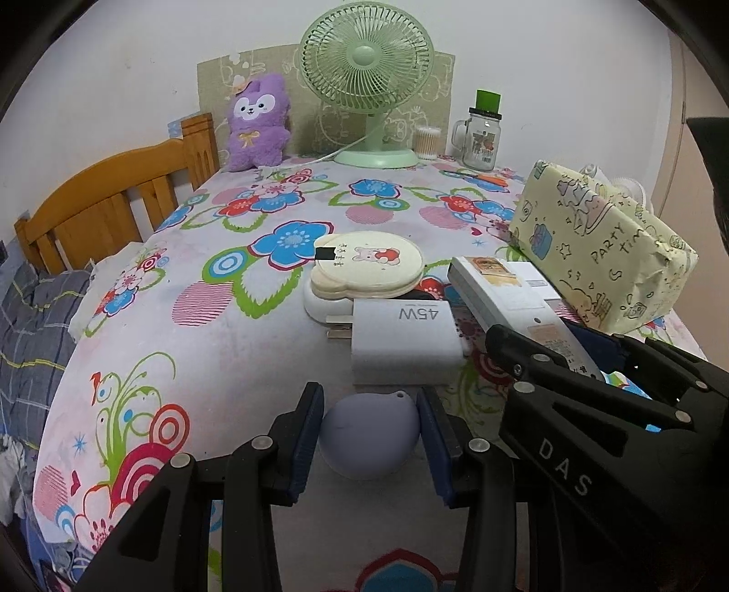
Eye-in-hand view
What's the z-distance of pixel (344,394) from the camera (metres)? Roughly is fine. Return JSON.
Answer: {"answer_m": 0.15}
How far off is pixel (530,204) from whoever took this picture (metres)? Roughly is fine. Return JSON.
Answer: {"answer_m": 0.23}
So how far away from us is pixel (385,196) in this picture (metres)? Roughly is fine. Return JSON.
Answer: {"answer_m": 0.35}
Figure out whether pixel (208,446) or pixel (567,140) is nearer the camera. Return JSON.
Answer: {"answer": "pixel (208,446)"}
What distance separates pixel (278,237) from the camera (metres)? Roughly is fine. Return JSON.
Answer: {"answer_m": 0.26}
